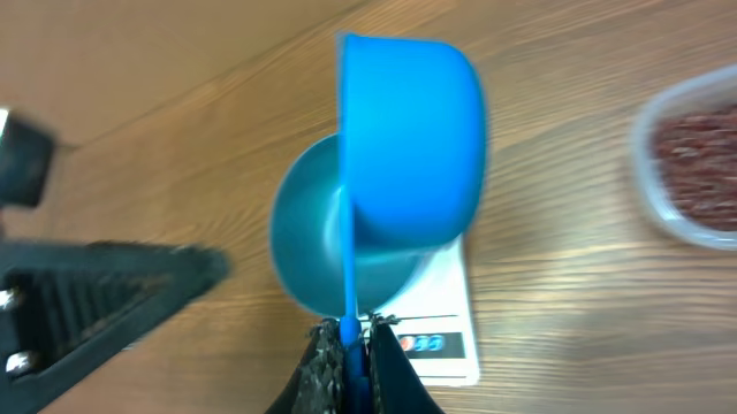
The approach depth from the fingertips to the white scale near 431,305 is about 8.3 inches.
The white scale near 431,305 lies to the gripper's right.
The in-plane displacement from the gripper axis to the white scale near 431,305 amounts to 2.4 inches right and 6.4 inches down.
